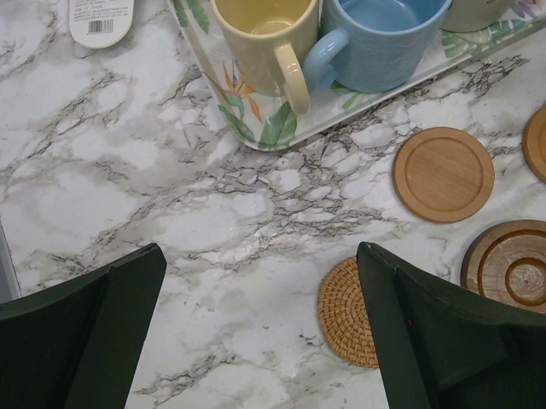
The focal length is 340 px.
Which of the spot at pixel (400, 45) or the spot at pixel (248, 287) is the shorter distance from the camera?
spot at pixel (400, 45)

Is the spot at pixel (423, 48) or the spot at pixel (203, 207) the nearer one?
spot at pixel (423, 48)

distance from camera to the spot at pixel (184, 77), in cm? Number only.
34.5

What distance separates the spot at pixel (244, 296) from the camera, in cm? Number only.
31.2

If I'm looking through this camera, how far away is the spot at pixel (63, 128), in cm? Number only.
35.0

